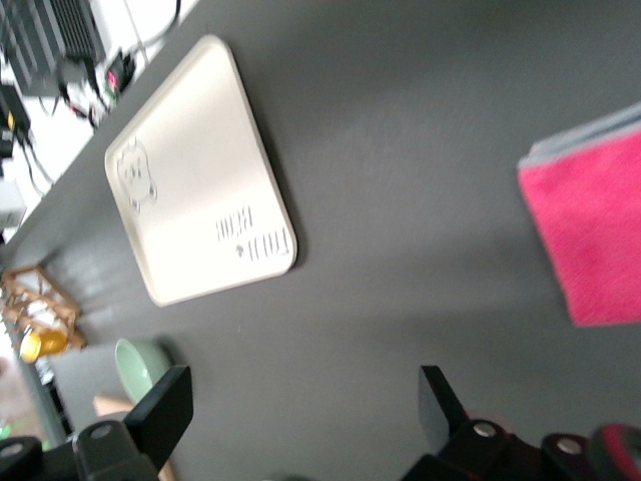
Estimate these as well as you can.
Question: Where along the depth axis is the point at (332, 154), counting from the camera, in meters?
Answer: 0.362 meters

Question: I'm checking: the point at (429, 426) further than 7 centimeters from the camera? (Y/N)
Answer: Y

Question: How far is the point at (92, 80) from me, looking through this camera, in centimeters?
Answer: 60.2 centimeters

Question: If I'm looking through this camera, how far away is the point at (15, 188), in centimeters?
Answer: 107.2 centimeters

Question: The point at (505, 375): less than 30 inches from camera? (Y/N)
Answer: Y

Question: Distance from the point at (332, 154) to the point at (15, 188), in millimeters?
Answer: 1125 millimeters

